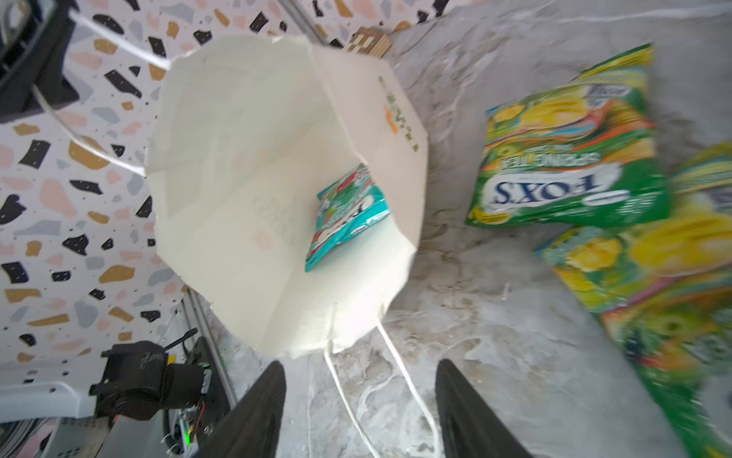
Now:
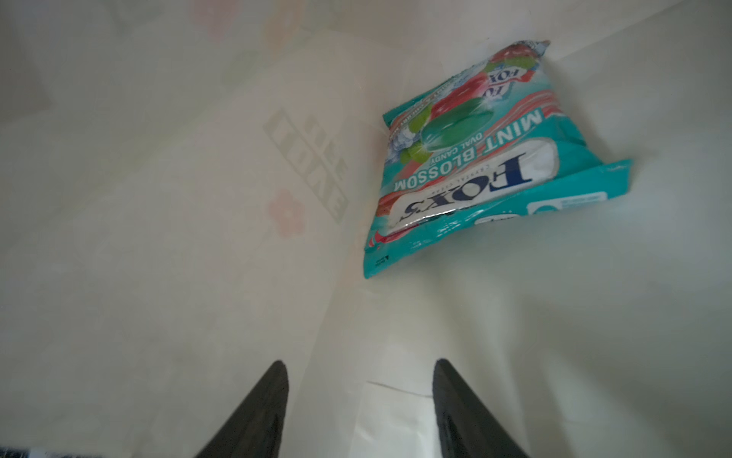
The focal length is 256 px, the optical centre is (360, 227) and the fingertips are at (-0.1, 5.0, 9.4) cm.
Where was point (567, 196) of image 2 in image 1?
[380, 214]
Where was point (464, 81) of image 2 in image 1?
[349, 175]
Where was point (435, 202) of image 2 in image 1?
[335, 229]
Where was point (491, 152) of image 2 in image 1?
[357, 203]
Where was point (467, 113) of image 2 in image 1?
[350, 188]
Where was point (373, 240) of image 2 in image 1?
[309, 254]
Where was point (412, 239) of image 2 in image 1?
[325, 246]
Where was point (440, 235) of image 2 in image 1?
[336, 241]
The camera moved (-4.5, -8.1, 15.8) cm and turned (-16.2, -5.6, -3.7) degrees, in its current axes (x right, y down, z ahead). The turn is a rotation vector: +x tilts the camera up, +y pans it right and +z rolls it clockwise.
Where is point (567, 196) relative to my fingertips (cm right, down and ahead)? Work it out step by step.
In image 1: (380, 214)
Lens distortion: small
Corrected for the turn = (380, 214) rotated by (16.2, 5.6, 3.7) degrees = (411, 140)
Disparity in x = 411 - 567 = -156 px
Pixels from centre = 411 - 360 = 51 px
Depth = (focal length * move right - pixels from centre * move ahead) / disparity = (256 * (-4.5) - 51 * 15.8) / (-156) = (-1152 - 805.8) / (-156) = -1957.8 / (-156) = 12.5 cm
Right of the camera = (x - centre x) * depth / focal length = (567 - 360) * 12.5 / 256 = 10.1 cm
Down from the camera = (y - centre y) * depth / focal length = (196 - 227) * 12.5 / 256 = -1.5 cm
From the fingertips = (right, down, depth) - fingertips = (10.1, -1.5, 12.5) - (-0.1, 5.0, 9.4) = (10.2, -6.5, 3.1) cm
Between the fingers? no
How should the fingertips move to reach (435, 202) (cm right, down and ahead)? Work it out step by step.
In image 1: (335, 229)
Lens distortion: small
Corrected for the turn = (335, 229) rotated by (16.2, 5.6, 3.7) degrees = (362, 154)
Disparity in x = 362 - 435 = -73 px
Pixels from centre = 362 - 360 = 2 px
Depth = (focal length * move right - pixels from centre * move ahead) / disparity = (256 * (-4.5) - 2 * 15.8) / (-73) = (-1152 - 31.6) / (-73) = -1183.6 / (-73) = 16.2 cm
Right of the camera ~ 4.8 cm
Down from the camera ~ -1.4 cm
From the fingertips = (right, down, depth) - fingertips = (4.8, -1.4, 16.2) - (-0.1, 5.0, 9.4) = (4.9, -6.4, 6.8) cm
Between the fingers? no
